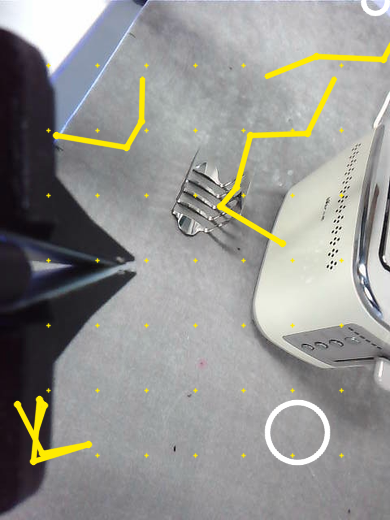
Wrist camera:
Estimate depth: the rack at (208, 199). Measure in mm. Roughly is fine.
Approximately 494mm.
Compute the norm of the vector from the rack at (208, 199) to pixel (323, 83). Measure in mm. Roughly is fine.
386mm
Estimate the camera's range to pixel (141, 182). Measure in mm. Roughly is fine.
456mm from the camera.
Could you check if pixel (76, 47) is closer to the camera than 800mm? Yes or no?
yes
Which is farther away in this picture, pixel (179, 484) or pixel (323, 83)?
Pixel (323, 83) is further away.
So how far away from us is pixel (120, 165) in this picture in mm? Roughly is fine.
Pixel (120, 165) sits about 451mm away.
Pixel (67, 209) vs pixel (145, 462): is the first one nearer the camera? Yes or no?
yes
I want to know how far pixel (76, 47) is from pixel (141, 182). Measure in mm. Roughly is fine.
My estimate is 194mm.
